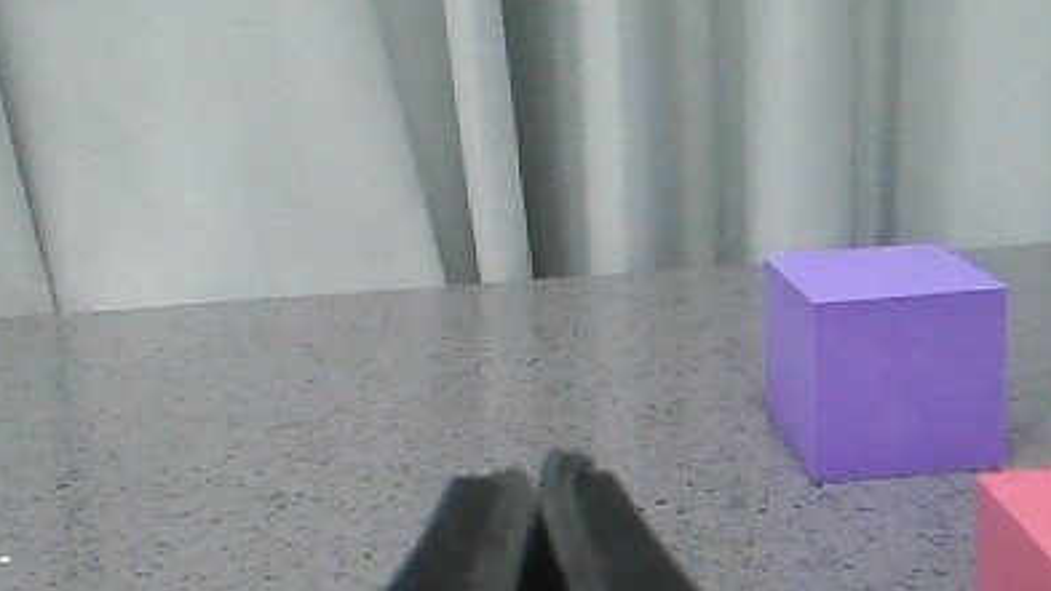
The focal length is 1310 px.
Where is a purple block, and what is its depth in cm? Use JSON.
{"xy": [886, 340], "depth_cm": 40.3}
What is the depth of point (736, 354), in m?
0.541
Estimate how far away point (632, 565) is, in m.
0.099
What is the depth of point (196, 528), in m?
0.412
